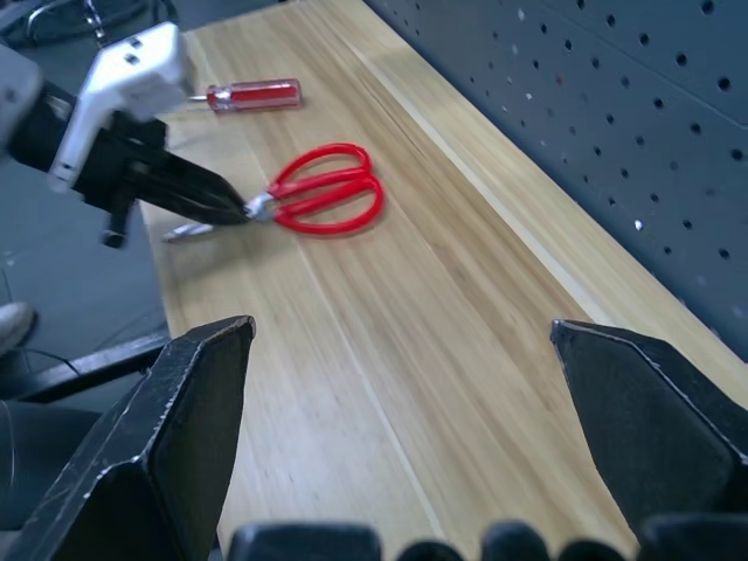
I'd like to know the width of the red-handled scissors near [289, 199]. Tell me briefly.
Answer:
The width of the red-handled scissors near [289, 199] is 9.1 cm.
So which is further, the screwdriver near [265, 94] or the red-handled scissors near [289, 199]? Answer in a sentence.
Answer:
Measured from the camera, the farther of the screwdriver near [265, 94] and the red-handled scissors near [289, 199] is the screwdriver.
